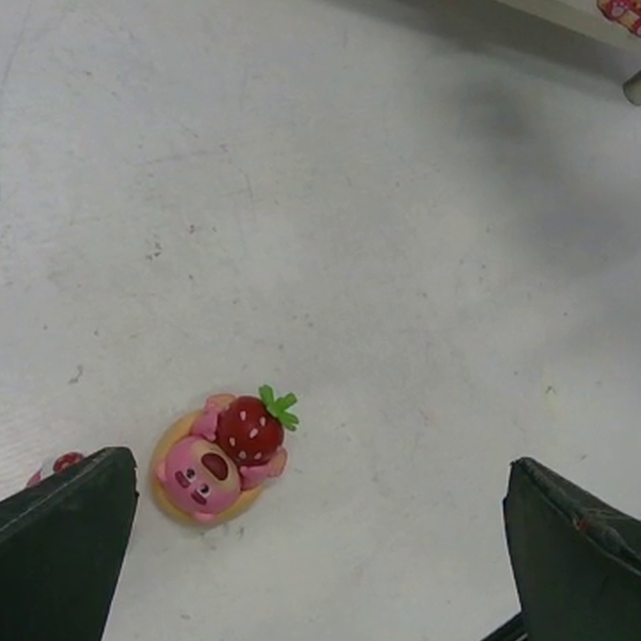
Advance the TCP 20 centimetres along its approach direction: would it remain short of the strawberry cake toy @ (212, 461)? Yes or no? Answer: no
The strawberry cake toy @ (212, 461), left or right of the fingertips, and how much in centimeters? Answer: 5.2 centimetres left
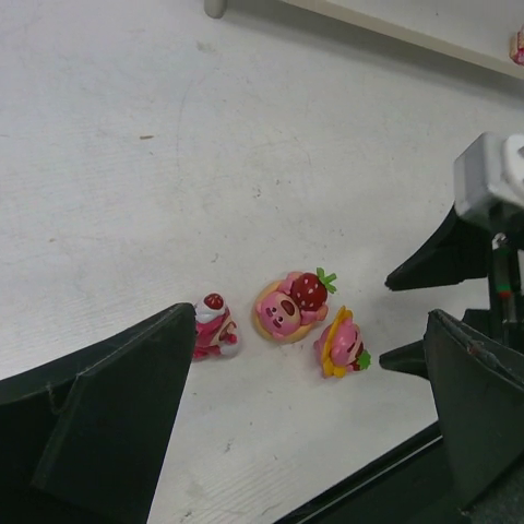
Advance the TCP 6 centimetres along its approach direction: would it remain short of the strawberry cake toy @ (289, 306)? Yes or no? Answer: yes
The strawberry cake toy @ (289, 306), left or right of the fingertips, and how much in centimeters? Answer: 2.3 centimetres left
